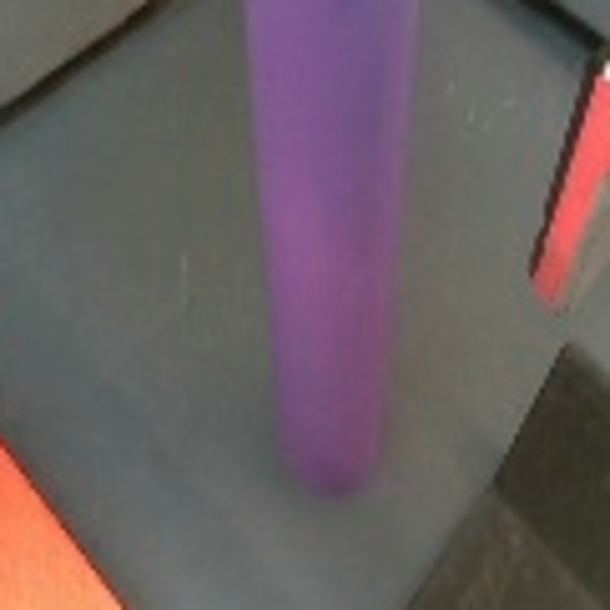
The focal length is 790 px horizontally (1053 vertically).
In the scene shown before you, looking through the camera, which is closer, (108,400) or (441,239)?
(108,400)

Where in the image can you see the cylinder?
(330, 128)

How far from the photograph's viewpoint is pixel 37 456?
25.3cm

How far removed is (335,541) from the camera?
9.47 inches

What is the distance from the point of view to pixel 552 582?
227mm

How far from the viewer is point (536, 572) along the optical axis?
0.229 meters

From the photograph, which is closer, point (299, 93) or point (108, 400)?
point (299, 93)

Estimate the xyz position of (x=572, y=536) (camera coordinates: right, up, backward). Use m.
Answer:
(0.076, -0.049, -0.227)

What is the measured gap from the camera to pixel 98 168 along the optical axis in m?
0.302

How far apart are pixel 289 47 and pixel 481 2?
233 millimetres

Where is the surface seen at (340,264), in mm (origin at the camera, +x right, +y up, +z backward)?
(8, 7, -169)

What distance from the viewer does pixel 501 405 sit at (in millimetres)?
258

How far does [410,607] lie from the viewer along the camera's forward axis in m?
0.226

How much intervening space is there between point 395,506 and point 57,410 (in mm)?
110

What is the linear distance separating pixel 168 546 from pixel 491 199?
148 mm

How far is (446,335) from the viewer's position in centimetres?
27.0

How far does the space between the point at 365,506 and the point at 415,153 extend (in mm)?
110

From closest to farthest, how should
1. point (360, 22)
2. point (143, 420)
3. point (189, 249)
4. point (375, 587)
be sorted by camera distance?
point (360, 22)
point (375, 587)
point (143, 420)
point (189, 249)
